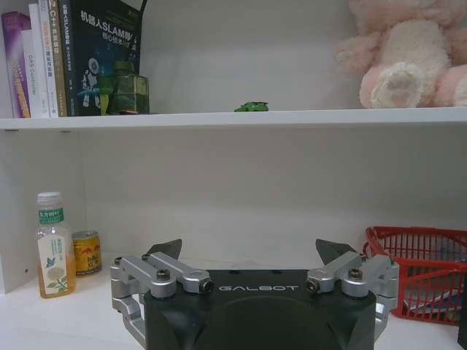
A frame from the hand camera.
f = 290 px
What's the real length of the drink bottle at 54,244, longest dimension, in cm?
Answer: ~20.6cm
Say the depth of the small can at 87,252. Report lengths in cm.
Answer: ~63.1cm
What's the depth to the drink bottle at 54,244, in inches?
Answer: ~21.4in
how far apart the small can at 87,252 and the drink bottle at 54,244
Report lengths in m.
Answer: ~0.097m
